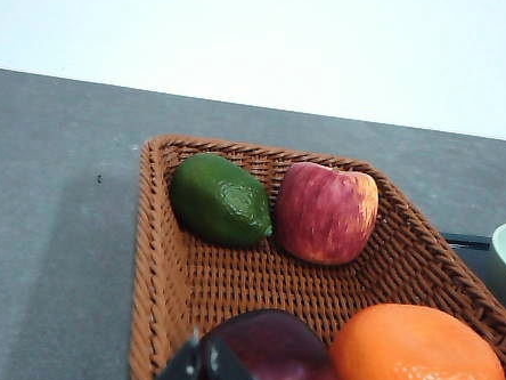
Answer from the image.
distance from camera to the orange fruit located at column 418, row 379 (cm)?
About 21.6 centimeters from the camera.

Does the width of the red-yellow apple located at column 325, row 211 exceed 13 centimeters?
Nope.

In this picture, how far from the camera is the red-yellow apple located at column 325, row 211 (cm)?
Close to 34.1 centimeters.

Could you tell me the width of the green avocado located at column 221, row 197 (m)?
About 0.058 meters across.

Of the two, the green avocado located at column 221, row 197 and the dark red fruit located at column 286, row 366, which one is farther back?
The green avocado is further.

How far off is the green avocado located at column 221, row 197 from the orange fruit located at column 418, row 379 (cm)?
Just about 17.8 centimeters.

